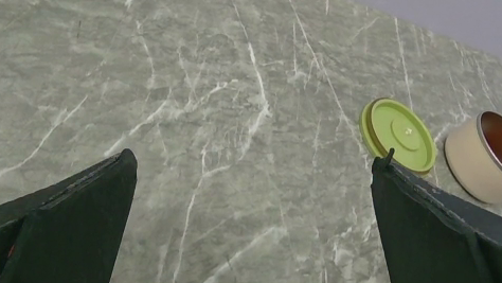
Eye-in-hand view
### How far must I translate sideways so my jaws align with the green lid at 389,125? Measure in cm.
right: 15.5 cm

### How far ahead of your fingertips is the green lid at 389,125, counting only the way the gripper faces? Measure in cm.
24.4 cm

